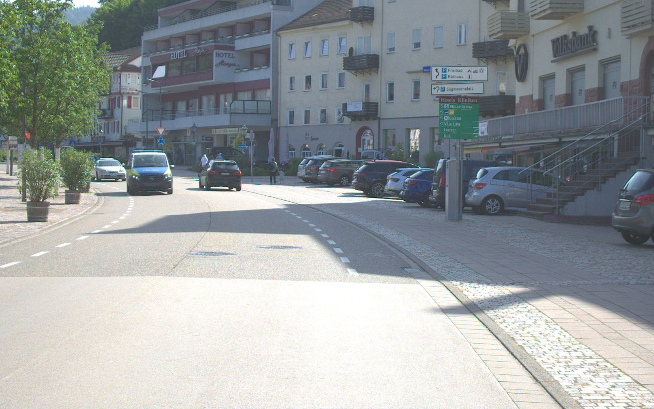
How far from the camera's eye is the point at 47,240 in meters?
22.9

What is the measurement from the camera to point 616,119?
121ft

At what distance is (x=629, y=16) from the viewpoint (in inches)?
1677

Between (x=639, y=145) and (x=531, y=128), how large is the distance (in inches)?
455

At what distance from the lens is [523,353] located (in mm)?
10165

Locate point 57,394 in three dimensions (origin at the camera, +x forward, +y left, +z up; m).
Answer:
(7.81, 1.79, -1.29)

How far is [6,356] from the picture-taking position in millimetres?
9370

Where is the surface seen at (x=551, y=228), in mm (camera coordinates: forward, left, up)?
(28605, -5560, -691)

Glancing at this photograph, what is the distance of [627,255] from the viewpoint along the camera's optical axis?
20.8 metres

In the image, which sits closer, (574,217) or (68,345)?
(68,345)

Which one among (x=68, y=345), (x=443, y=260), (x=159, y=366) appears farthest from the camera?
(x=443, y=260)

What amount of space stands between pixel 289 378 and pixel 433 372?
118 cm

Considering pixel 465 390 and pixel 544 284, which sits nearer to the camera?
pixel 465 390

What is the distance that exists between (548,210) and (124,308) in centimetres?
2308

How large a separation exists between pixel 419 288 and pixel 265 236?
927 centimetres

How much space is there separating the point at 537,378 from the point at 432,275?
8189 millimetres

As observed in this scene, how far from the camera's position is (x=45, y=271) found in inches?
648

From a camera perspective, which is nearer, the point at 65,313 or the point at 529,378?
the point at 529,378

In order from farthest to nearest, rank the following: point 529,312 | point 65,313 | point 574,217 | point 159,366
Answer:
point 574,217 > point 529,312 > point 65,313 > point 159,366

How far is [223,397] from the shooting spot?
7919 millimetres

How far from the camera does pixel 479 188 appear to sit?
3731 cm

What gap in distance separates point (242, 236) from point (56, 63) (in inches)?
644

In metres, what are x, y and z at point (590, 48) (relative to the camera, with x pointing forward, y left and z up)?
(47.02, -10.68, 6.06)
